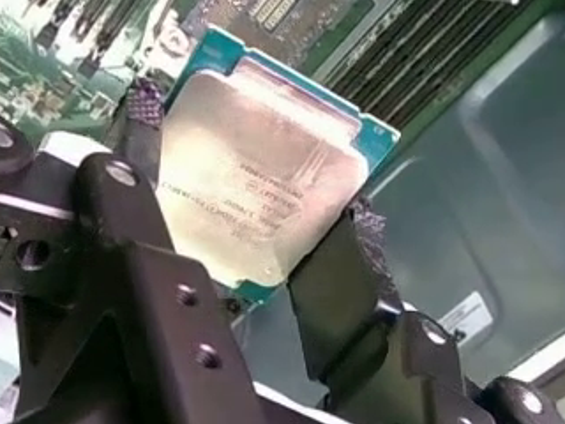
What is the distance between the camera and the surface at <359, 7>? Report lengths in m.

0.294 m

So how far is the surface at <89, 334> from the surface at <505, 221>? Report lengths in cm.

19.9 cm

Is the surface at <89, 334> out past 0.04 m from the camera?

yes

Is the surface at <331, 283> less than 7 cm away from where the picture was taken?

no

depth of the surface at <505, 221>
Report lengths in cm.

25.8 cm

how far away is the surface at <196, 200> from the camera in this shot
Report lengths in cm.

14.6 cm

